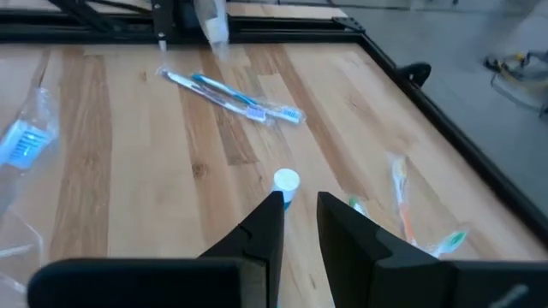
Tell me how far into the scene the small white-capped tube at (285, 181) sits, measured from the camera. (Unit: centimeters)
Maybe 23.2 cm.
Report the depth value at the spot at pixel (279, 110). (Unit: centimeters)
The camera is 42.1 cm from the spot at pixel (279, 110).
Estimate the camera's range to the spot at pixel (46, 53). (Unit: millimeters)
419 mm.
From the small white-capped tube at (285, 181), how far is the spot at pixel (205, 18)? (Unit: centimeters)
33.7 cm or so.
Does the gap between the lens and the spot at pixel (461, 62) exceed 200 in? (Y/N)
N.
